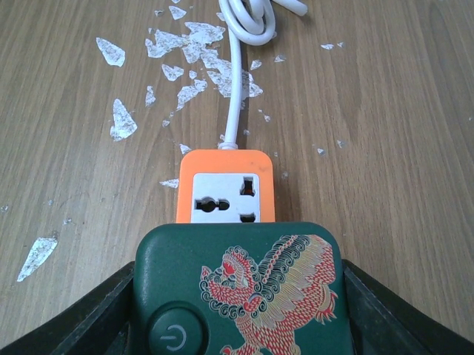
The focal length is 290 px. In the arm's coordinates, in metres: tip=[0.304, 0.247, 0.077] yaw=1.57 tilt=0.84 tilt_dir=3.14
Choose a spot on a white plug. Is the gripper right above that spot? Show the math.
White plug: at (226, 197)
Spot straight below the gripper: (239, 278)
Offset right in the picture: about -0.006 m
Offset up in the picture: about 0.040 m
Picture right, in the arm's axes = (cos(yaw), sin(yaw)) = (cos(1.57), sin(1.57)) = (0.001, 1.000)
Picture up, in the arm's axes = (-sin(yaw), cos(yaw)) = (-1.000, 0.001)
Move = offset right * picture right + offset up * picture up = -0.006 * (0.001, 1.000) + 0.040 * (-1.000, 0.001) = (-0.040, -0.006) m
Goal = tip + move = (0.304, 0.247) + (-0.040, -0.006) = (0.264, 0.241) m
Distance to move = sqrt((-0.040)^2 + (-0.006)^2) = 0.040 m
Lined up (within 0.02 m)? 0.040 >= 0.02, so no
